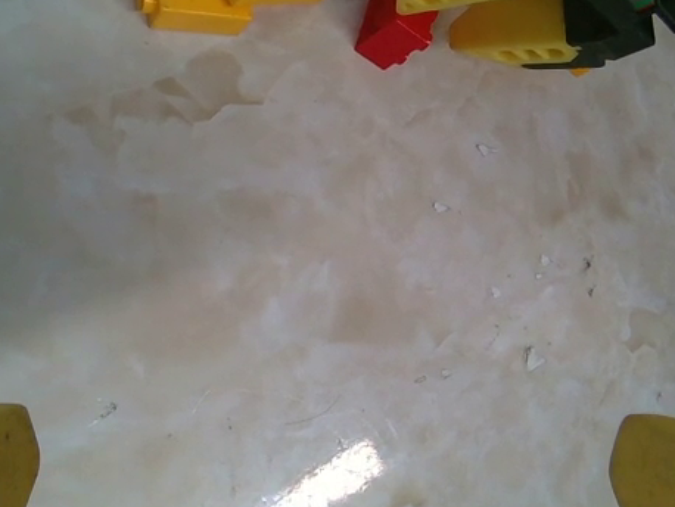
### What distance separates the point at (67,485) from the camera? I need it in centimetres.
18.2 centimetres

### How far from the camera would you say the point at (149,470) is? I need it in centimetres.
19.7 centimetres

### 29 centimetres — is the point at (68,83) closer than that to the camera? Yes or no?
Yes

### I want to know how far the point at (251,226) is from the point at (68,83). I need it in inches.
3.3 inches

